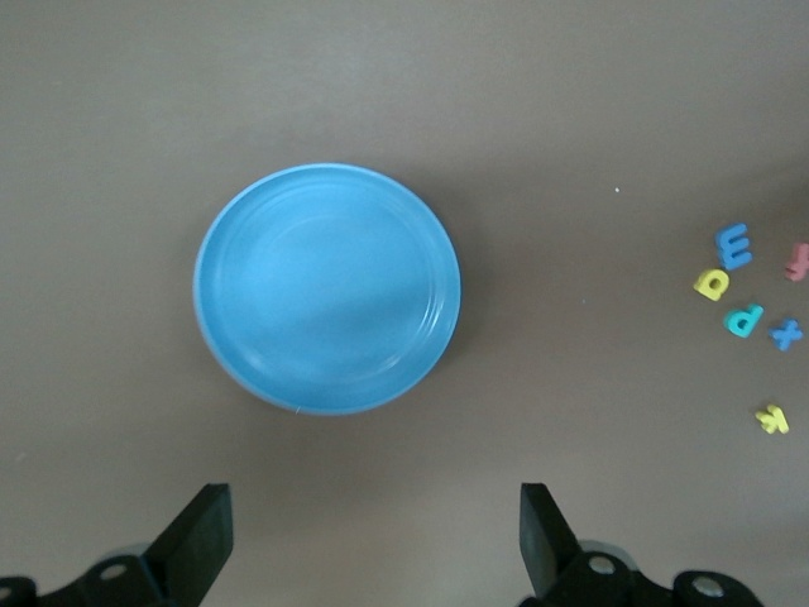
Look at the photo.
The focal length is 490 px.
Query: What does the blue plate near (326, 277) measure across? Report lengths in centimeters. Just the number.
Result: 19.5
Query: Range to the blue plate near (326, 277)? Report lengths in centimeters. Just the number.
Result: 37.9
